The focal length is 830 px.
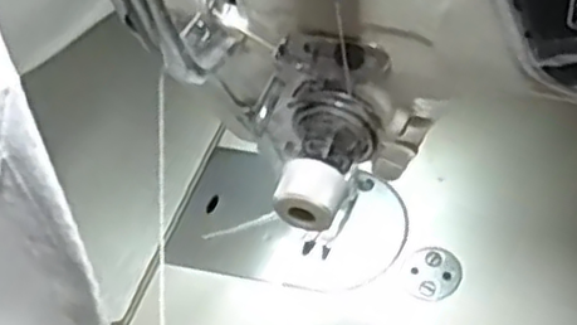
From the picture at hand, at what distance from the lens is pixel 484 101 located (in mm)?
374

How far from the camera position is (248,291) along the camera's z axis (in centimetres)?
33.7

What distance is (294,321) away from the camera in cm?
32.3

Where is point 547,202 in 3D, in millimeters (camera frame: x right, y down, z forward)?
(109, 17, 340)

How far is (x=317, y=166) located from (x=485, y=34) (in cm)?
5.3

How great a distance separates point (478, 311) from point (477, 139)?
0.278 ft

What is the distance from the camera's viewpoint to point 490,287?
319 mm

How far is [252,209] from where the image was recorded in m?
0.364

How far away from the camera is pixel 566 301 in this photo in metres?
0.309

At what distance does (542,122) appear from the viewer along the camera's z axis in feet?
1.195

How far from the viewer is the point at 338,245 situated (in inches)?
13.52

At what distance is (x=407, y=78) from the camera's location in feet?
0.681

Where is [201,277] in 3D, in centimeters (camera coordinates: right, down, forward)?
(-3.4, 4.7, 34.3)

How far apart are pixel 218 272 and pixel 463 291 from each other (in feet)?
0.329

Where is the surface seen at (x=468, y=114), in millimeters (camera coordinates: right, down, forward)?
(82, -22, 371)

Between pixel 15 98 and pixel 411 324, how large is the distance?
0.637ft
